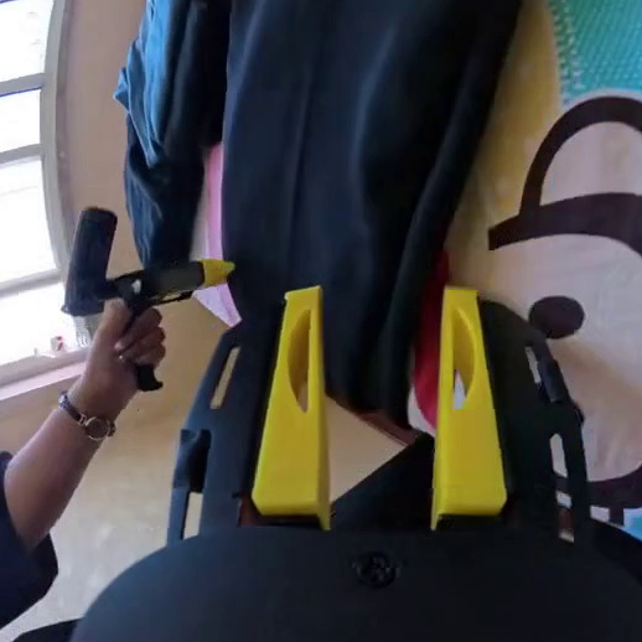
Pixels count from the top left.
Operator: Quick one: point 536,180 nearer the lens than point 265,600?
Robot: Nope.
Operator: Quick one: depth of point 554,78?
Robot: 92 millimeters.
Operator: Point 637,420 is how far from the camera?
Robot: 91 millimeters.
Operator: Depth of point 528,241 from the viewer?
Robot: 120 millimeters.
Operator: What's the camera's distance to point 563,186?
Robot: 103 millimeters.
